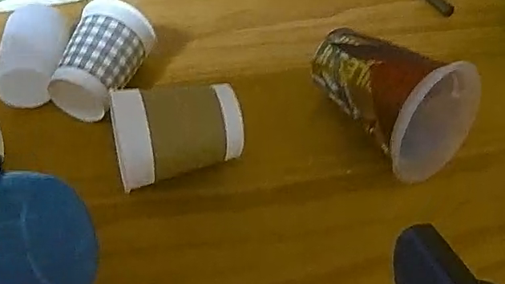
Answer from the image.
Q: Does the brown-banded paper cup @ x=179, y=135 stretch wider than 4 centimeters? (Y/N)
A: Y
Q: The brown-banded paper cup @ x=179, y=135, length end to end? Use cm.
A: 8.5 centimeters
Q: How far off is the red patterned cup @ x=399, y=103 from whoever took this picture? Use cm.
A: 28.6 centimeters
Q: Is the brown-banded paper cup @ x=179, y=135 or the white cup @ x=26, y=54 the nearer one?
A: the brown-banded paper cup
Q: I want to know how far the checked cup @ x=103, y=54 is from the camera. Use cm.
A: 38.1 centimeters
